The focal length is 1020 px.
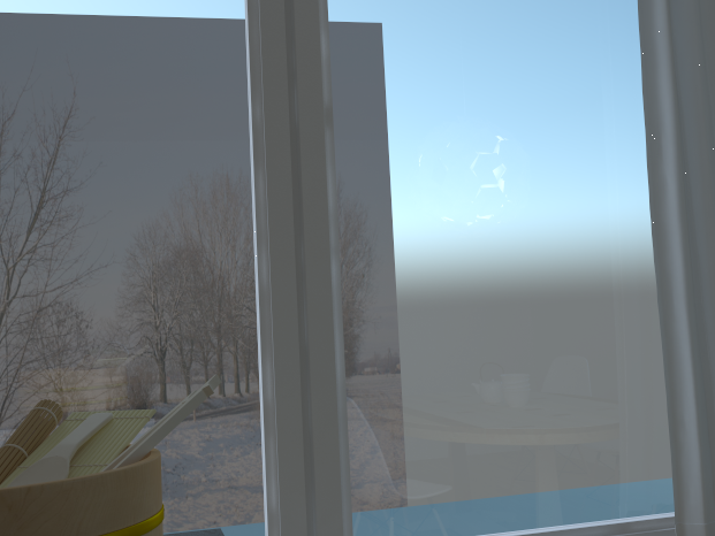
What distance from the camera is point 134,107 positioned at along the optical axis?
2517mm

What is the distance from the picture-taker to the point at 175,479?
2493 mm

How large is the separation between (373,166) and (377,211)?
0.39 feet

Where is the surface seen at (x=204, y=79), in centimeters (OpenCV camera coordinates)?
(-39, -47, 256)

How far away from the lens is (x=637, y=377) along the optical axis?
2.79 meters

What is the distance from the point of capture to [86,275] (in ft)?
8.10

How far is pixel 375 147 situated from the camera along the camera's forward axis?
8.70 feet

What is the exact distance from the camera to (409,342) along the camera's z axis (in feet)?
8.67

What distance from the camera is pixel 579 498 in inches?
107

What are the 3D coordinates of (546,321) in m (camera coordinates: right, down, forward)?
(0.51, 0.14, 2.74)

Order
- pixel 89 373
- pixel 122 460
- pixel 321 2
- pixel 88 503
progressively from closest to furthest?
pixel 88 503 < pixel 122 460 < pixel 89 373 < pixel 321 2

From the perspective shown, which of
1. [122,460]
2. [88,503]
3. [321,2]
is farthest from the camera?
[321,2]

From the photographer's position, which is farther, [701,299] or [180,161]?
[701,299]

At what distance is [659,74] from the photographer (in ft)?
8.89

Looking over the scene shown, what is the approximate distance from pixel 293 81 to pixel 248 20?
192 millimetres

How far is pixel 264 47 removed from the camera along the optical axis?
2566 millimetres

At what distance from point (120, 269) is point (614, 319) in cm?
132

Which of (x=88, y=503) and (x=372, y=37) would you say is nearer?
(x=88, y=503)

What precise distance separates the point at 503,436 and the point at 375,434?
1.14 feet

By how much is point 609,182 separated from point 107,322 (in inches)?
54.7

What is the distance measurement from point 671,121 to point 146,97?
54.0 inches

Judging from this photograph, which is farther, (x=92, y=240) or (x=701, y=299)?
(x=701, y=299)

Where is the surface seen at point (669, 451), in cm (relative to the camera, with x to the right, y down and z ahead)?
(86, 50, 280)
